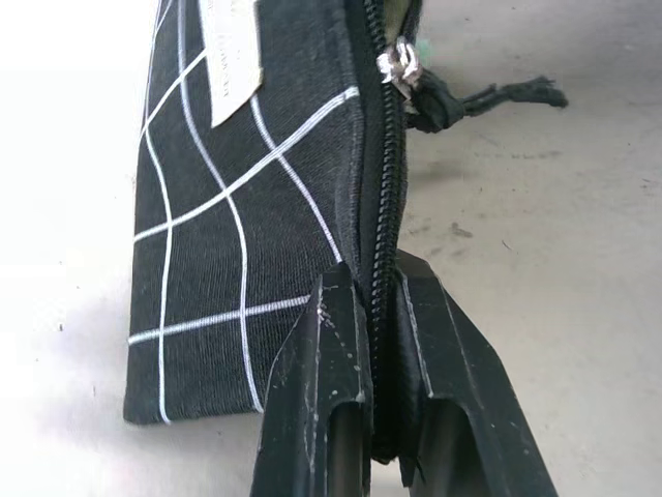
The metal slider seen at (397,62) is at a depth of 7.9 centimeters.
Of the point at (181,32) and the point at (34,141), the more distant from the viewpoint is the point at (34,141).
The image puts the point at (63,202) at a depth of 18.4 centimeters.
